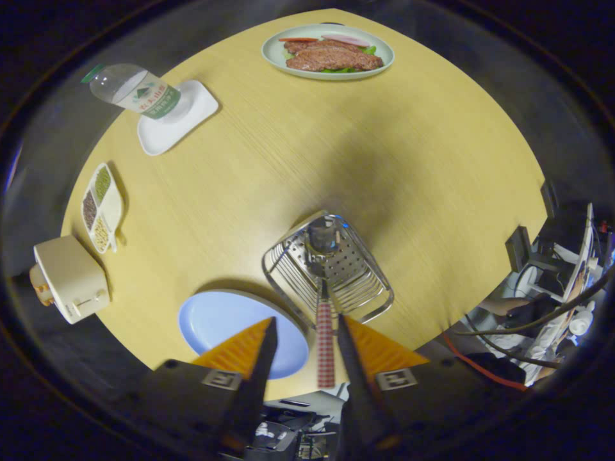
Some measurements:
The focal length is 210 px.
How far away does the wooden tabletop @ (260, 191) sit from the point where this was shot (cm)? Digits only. 25.0
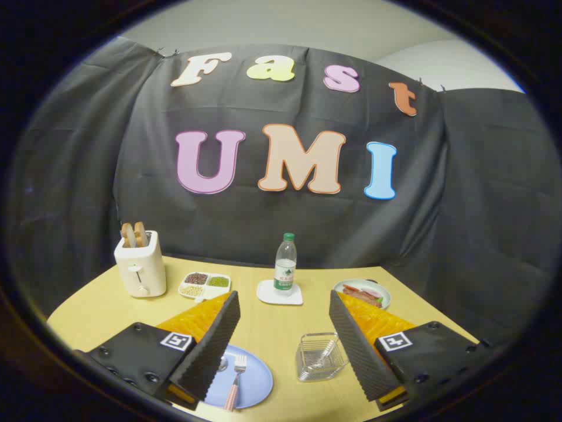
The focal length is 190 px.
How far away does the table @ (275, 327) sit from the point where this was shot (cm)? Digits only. 38.9
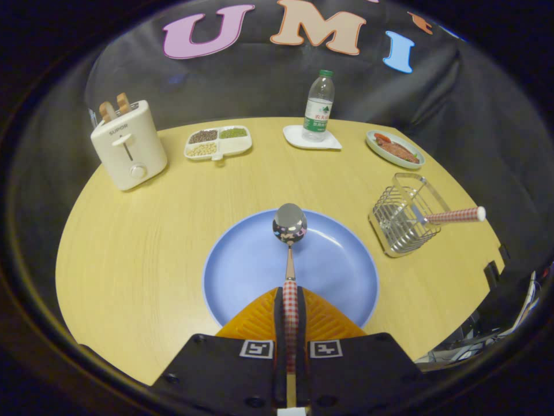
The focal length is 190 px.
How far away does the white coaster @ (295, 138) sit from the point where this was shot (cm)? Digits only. 46.0
